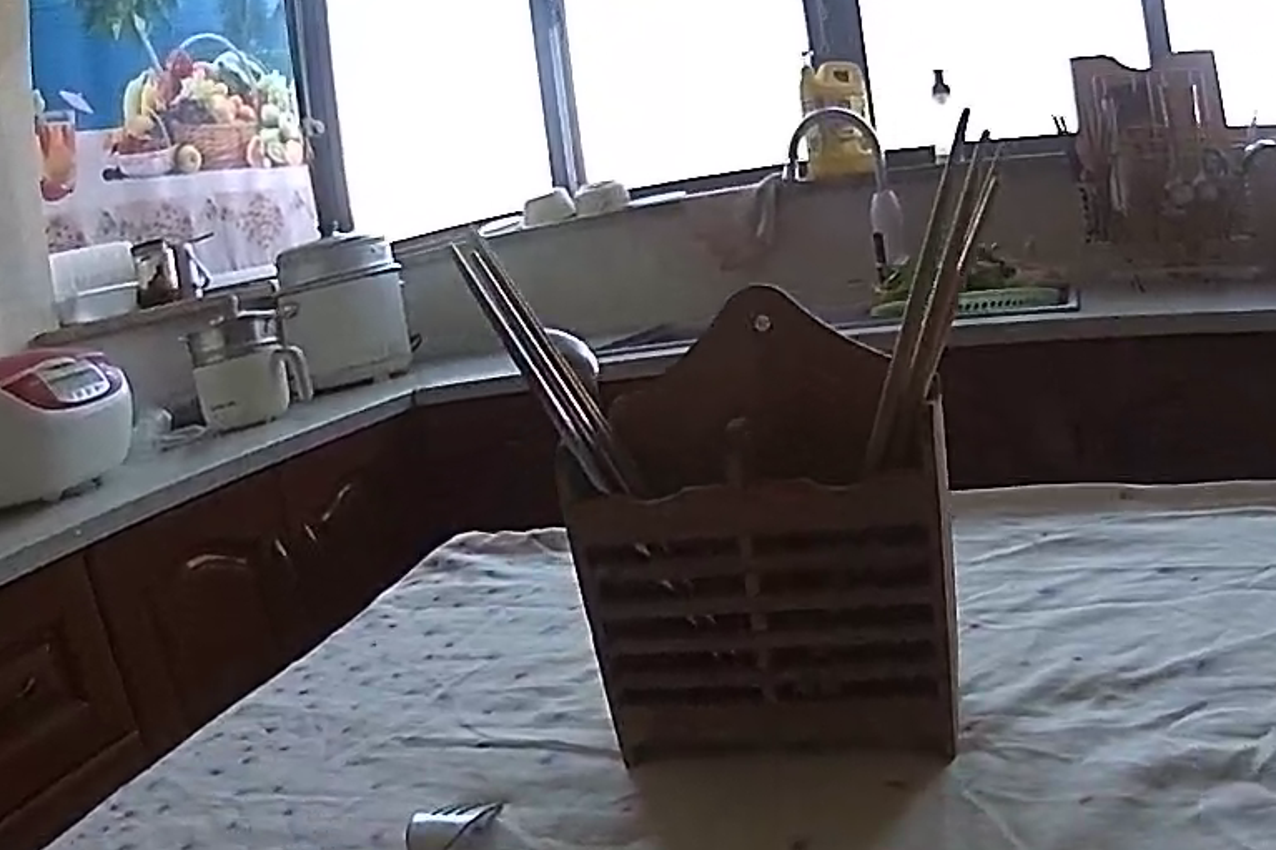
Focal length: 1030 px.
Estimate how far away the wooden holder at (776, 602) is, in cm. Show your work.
True span ≈ 18.9 cm
Edge pixels: (741, 294), (769, 747)
Span in the image = √((769 - 741)² + (747 - 294)²) = 454 px
Distance from the camera = focal length × true span / span in the image = 1030 × 18.9 / 454 = 42.9 cm
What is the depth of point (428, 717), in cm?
49.2
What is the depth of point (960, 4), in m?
1.86
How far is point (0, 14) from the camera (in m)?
1.20
